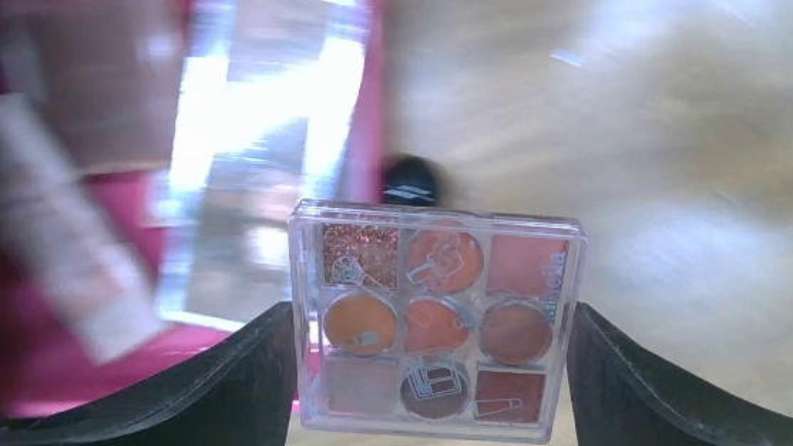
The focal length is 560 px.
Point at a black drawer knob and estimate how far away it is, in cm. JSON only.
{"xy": [410, 177], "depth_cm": 21.2}
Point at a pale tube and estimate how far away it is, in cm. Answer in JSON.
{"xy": [64, 242], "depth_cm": 21.3}
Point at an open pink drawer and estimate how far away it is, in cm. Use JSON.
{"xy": [57, 355], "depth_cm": 24.2}
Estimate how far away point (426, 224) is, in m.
0.129
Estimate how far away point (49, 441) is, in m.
0.062
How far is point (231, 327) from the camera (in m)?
0.212
